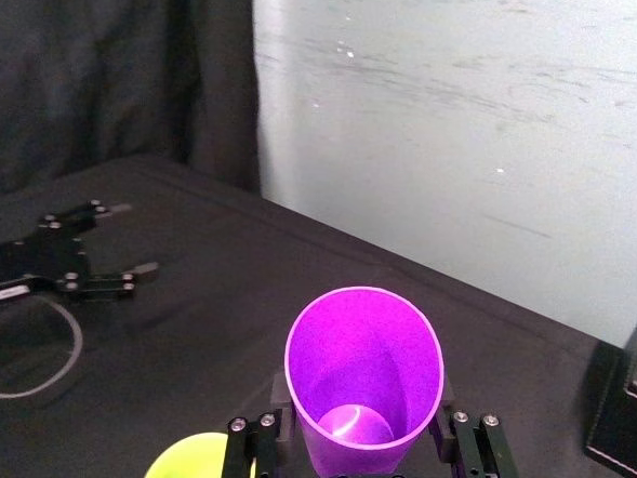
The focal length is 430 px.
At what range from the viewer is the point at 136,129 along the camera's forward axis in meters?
0.817

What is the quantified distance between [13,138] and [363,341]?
2.423ft

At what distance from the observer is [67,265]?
0.359 metres

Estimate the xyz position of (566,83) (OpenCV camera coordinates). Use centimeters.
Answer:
(34.5, -21.7, 58.4)

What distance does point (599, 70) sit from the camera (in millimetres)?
553

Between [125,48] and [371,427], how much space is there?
29.97 inches

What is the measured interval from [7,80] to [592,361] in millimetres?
859

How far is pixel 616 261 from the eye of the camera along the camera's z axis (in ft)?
2.084

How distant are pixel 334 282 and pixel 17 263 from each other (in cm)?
31.9

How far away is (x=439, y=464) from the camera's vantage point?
335mm

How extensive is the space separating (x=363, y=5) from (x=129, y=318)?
620mm

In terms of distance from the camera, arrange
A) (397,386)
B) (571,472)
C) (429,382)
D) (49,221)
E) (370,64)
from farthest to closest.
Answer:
(370,64) > (49,221) > (571,472) > (397,386) > (429,382)

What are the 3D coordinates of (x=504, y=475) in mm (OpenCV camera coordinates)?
(60, 76, 131)

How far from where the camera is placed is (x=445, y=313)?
18.82 inches

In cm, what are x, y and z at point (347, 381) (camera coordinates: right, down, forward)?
(1.4, 6.7, 19.8)

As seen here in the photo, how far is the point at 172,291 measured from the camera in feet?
1.687

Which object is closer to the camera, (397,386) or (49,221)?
(397,386)

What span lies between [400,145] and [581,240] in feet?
1.142

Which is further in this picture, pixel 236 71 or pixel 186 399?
pixel 236 71

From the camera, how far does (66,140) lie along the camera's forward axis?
0.744 m

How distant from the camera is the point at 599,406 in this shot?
1.234ft

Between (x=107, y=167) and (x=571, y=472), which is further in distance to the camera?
(x=107, y=167)

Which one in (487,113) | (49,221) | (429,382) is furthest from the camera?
(487,113)
